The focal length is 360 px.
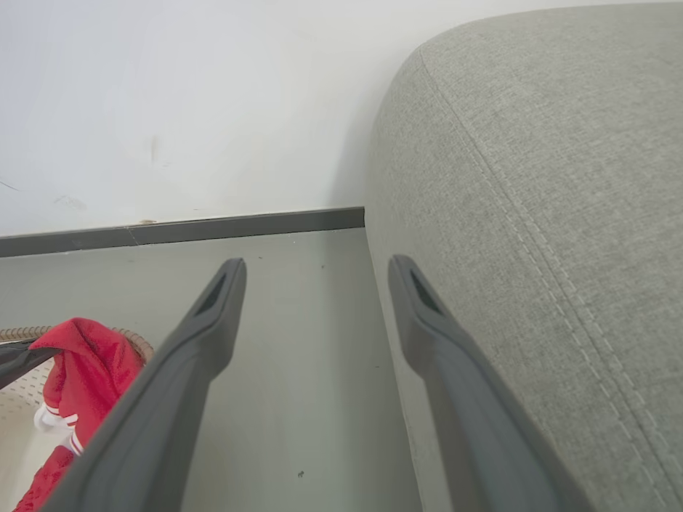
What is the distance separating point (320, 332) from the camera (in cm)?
48.0

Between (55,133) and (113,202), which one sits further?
(113,202)

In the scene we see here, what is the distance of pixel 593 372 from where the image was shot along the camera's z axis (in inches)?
5.17

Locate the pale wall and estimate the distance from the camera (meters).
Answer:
(123,105), 0.391 meters

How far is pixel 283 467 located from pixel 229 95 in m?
0.416

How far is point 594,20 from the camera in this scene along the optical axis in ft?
0.840

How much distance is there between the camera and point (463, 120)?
8.77 inches

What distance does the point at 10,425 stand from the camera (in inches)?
14.68

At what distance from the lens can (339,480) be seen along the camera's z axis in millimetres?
374

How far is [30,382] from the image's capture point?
35.9cm

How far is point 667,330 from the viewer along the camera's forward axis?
0.125m

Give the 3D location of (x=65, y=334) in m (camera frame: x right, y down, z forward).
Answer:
(-0.205, 0.059, 0.244)

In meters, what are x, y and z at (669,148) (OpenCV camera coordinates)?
(0.136, -0.045, 0.161)

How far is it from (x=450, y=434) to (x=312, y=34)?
393mm

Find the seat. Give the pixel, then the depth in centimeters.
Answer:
(596,214), 15.4 centimeters

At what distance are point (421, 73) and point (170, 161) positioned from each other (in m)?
0.340

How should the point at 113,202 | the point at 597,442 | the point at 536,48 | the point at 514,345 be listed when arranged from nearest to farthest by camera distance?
the point at 597,442 < the point at 514,345 < the point at 536,48 < the point at 113,202

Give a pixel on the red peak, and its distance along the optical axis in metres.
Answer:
(86, 366), 0.259 metres

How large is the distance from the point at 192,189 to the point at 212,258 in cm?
11.5

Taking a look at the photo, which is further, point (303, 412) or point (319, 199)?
point (319, 199)
